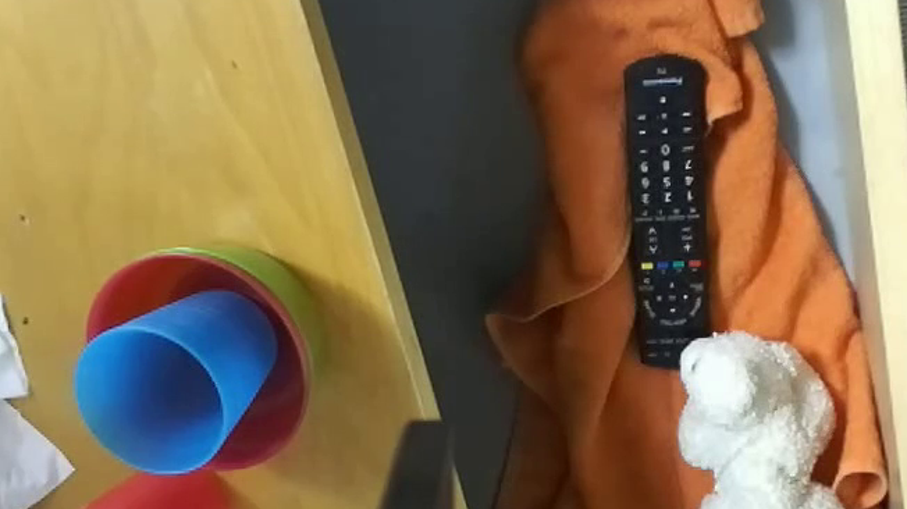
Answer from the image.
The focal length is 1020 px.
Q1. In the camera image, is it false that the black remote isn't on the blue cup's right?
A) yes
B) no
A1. A

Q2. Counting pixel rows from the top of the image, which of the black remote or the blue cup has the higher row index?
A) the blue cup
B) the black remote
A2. A

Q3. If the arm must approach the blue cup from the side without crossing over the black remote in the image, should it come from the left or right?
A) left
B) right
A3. A

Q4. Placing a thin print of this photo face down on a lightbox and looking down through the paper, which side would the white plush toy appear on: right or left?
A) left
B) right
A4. A

